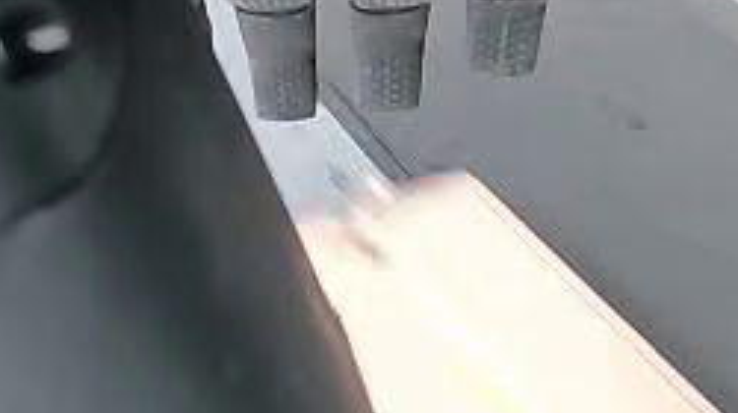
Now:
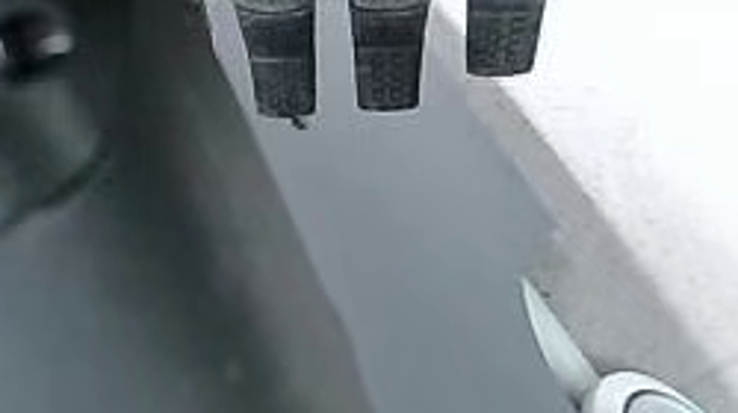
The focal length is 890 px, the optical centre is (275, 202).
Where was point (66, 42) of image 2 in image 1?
on the gripper
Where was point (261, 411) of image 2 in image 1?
on the gripper
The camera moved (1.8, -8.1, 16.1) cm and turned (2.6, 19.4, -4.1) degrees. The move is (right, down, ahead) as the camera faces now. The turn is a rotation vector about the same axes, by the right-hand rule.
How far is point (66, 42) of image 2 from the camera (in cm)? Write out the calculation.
Match in image 1: it moves with the camera, so can't triangulate
Depth ≈ 5.3 cm
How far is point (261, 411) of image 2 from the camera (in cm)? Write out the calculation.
Match in image 1: it moves with the camera, so can't triangulate
Depth ≈ 6.7 cm
